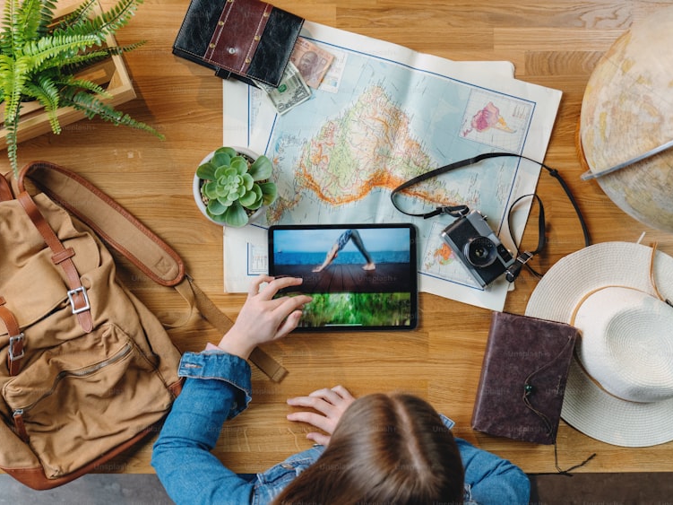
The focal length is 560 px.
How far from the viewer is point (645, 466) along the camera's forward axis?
133cm

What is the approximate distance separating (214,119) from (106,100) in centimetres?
23

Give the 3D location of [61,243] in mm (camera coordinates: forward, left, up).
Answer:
(1170, 591, 19)

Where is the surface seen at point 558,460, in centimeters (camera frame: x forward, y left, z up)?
(131, -50, -47)

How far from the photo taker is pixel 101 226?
1.22 metres

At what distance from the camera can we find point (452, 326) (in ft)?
4.29

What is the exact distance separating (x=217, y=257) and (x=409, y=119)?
537 millimetres

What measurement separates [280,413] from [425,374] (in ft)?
1.13

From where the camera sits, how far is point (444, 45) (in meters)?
1.29

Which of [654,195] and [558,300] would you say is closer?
[654,195]

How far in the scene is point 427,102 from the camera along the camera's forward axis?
1.29 metres

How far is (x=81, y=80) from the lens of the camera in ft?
3.44

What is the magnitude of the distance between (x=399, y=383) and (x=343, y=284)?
26 centimetres

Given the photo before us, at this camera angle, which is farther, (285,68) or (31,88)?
(285,68)

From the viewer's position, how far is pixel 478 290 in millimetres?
1306

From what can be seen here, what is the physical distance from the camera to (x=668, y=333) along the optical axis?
48.9 inches

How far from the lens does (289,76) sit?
124 cm

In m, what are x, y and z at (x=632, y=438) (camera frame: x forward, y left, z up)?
(1.31, -0.66, -0.42)

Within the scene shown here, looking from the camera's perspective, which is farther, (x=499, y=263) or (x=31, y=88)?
(x=499, y=263)

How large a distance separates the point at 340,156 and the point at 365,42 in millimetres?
259

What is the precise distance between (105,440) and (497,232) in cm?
98
